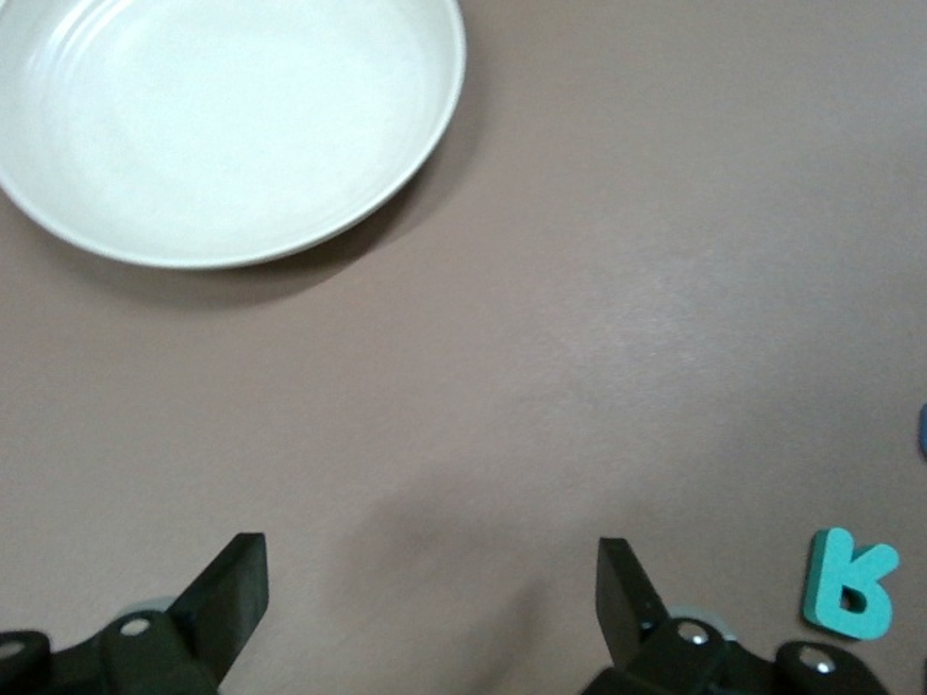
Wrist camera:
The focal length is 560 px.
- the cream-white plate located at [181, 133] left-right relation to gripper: Left
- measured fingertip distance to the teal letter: 154 mm
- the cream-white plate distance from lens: 246 mm
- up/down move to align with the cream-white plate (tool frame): 152 mm up
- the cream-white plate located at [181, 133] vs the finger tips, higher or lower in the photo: Higher
